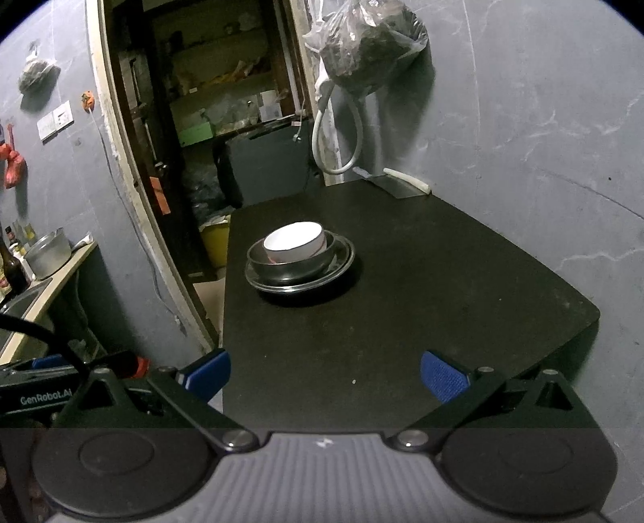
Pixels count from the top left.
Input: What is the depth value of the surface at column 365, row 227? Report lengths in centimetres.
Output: 57.7 centimetres
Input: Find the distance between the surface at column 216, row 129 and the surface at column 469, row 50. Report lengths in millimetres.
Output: 2009 millimetres
